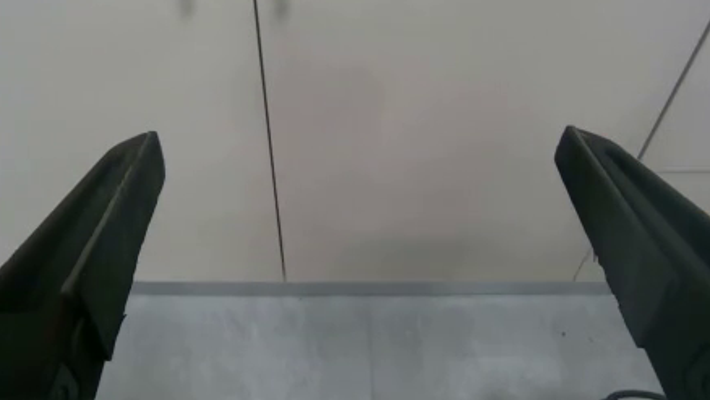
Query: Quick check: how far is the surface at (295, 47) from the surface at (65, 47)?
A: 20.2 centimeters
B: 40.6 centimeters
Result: A
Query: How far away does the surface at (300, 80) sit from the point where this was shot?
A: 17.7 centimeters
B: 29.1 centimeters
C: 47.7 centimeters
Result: C
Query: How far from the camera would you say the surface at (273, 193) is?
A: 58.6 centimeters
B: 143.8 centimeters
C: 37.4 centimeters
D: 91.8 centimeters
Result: A
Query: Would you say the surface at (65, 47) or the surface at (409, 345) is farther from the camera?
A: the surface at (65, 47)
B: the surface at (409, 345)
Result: B
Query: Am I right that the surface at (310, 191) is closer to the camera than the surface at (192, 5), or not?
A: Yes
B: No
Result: B
